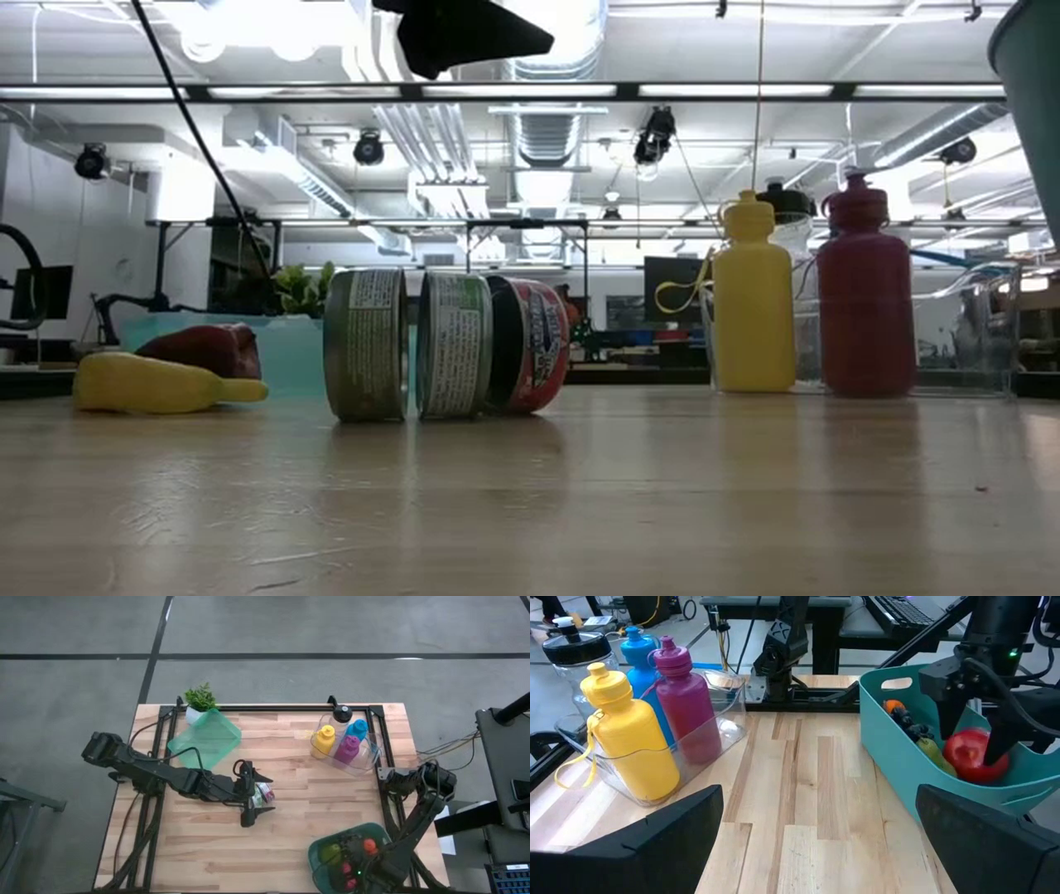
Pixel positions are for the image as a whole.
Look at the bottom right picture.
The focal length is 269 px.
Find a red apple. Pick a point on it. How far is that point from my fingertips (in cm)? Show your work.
Where the fingertips would meet: at (822, 794), depth ≈ 11.0 cm
Red apple: at (975, 753), depth ≈ 36.4 cm
Forward = object depth − fingertip depth = 36.4 − 11.0 = 25.4 cm
Right of the fingertips ≈ 23.4 cm
Down from the fingertips ≈ -1.1 cm
Total distance = √(forward² + right² + down²) = √(25.4² + 23.4² + (-1.1)²) = 34.6 cm
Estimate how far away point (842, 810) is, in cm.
38.1
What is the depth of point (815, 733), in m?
0.52
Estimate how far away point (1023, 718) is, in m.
0.28
